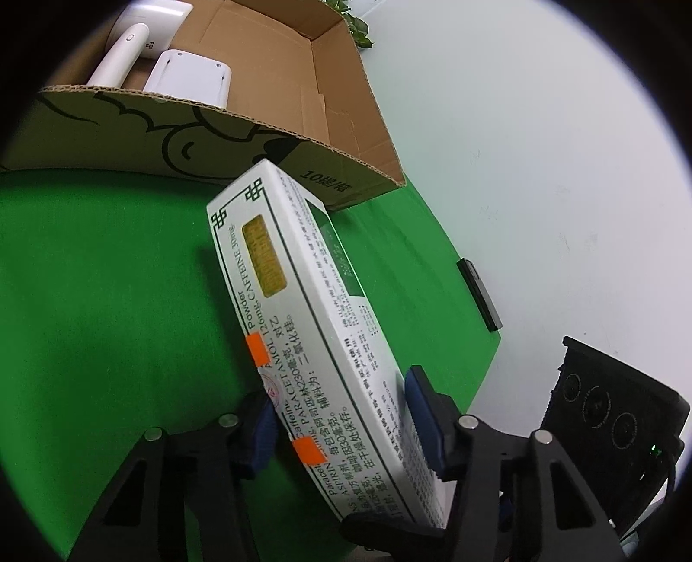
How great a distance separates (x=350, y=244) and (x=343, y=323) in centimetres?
17.0

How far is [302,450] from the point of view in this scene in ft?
0.303

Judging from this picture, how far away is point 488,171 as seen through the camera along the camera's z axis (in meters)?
0.533

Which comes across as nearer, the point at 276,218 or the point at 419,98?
the point at 276,218

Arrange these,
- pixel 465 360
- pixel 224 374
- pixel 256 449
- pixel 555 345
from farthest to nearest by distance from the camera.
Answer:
pixel 555 345
pixel 465 360
pixel 224 374
pixel 256 449

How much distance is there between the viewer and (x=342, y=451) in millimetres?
87

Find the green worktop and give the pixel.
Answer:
[104,277]

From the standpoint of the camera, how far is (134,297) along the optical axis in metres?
0.095

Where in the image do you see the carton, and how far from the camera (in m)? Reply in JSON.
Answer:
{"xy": [277, 147], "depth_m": 0.129}

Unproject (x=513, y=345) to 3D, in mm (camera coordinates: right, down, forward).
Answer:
(395, 114, 532)

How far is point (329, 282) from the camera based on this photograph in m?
0.097

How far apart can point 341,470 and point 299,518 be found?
5.4cm

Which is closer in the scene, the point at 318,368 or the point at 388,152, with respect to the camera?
the point at 318,368

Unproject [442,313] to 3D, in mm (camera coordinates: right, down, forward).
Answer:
(129, 22, 341)

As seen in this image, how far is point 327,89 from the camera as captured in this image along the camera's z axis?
0.878 ft

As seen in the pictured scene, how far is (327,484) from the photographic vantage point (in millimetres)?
89

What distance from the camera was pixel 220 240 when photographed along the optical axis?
102mm

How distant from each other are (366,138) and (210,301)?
0.222 meters

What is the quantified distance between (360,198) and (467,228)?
0.471 meters
